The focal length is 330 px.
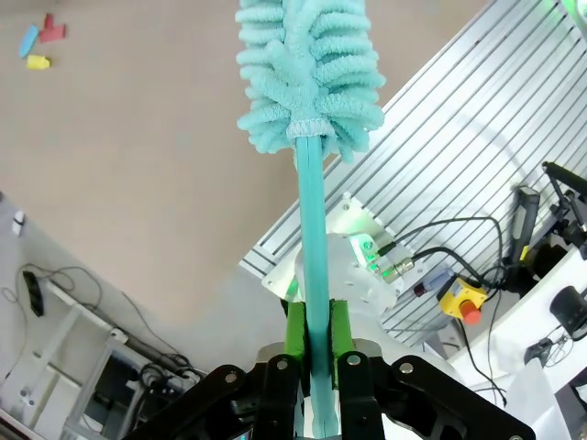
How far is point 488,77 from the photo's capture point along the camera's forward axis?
47.6 cm

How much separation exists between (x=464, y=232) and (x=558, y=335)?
16.57 inches

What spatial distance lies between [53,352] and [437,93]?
75.33 inches

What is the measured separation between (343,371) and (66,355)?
2.53 m

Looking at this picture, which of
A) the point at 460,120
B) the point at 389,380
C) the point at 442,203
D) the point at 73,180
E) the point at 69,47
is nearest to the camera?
the point at 389,380

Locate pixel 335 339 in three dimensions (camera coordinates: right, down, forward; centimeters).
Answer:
(1.5, 4.5, 12.5)

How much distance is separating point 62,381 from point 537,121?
3.17 m

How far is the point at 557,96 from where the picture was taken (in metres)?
0.48

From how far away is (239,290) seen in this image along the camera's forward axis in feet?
4.90

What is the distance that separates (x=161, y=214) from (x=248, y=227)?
12.1cm

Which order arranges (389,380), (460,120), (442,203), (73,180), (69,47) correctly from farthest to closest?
(442,203) > (460,120) > (73,180) > (69,47) > (389,380)

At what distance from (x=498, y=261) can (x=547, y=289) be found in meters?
0.13

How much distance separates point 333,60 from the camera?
0.12m

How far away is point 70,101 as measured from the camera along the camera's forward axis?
1.141 feet

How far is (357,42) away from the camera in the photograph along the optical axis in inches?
4.82

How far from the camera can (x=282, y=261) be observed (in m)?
0.62

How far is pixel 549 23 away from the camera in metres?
0.41

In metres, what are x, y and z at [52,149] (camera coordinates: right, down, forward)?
(-0.348, -0.108, 0.376)

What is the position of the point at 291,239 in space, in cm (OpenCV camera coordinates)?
(-1.0, 2.6, 60.5)

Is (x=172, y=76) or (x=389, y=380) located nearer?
(x=389, y=380)

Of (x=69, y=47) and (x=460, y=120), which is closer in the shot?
(x=69, y=47)

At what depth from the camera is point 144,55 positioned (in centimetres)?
33.1

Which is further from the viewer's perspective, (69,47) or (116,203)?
(116,203)
